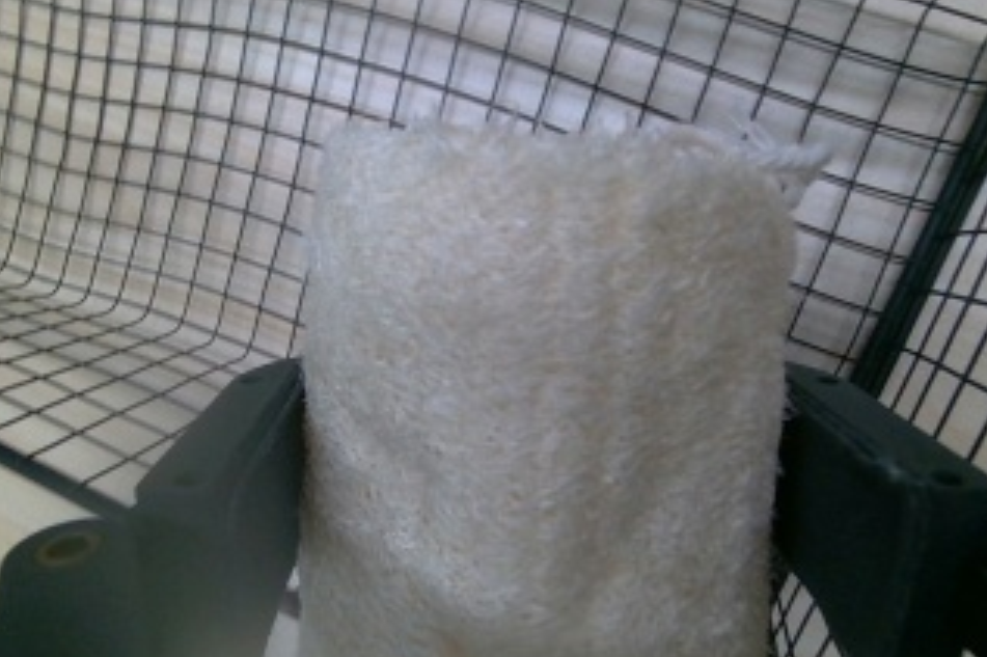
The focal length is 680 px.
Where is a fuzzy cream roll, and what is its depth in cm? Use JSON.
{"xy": [546, 303], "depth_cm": 6.8}
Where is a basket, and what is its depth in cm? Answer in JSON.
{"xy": [70, 135], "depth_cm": 22.4}
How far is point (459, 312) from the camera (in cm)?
7.0
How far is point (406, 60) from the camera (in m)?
0.183
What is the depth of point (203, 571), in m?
0.067
